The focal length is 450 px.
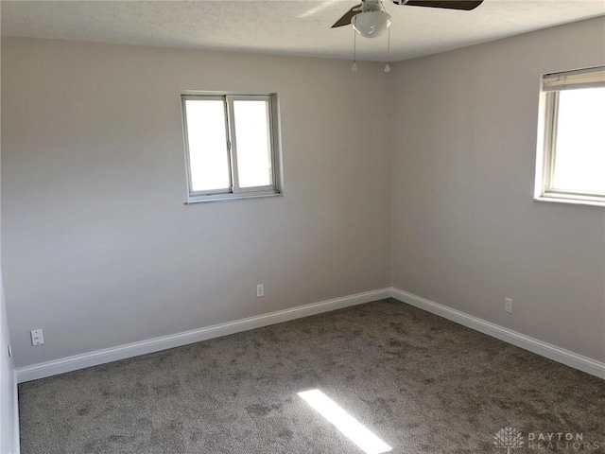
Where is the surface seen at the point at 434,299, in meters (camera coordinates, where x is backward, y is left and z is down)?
(-4.22, -1.23, 0.67)

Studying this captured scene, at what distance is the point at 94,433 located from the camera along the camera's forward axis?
8.45ft

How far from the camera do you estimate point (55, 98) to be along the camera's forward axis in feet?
9.98

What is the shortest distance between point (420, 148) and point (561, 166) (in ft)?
4.10

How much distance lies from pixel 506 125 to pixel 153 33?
2.55 m

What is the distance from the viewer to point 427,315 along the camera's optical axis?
13.7 feet

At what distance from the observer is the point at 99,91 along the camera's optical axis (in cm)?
317

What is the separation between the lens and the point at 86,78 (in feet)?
10.2

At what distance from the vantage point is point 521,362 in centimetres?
320

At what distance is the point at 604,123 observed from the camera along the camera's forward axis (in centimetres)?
291

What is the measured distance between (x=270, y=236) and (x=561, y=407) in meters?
2.43

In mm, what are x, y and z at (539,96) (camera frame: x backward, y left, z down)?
(-3123, -1631, -895)

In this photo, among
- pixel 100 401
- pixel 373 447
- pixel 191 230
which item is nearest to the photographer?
pixel 373 447

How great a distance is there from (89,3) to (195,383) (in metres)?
2.35

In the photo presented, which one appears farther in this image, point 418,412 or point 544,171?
point 544,171

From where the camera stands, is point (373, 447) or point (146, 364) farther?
point (146, 364)

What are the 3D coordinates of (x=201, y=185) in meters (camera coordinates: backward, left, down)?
(-3.74, 0.83, -0.34)

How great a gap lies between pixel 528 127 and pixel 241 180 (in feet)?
7.37

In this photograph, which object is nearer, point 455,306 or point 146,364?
point 146,364

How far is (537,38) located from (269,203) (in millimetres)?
2323

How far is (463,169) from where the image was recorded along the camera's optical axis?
375 cm

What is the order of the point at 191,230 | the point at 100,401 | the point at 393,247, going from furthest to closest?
the point at 393,247
the point at 191,230
the point at 100,401

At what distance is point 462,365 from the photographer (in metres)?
3.20
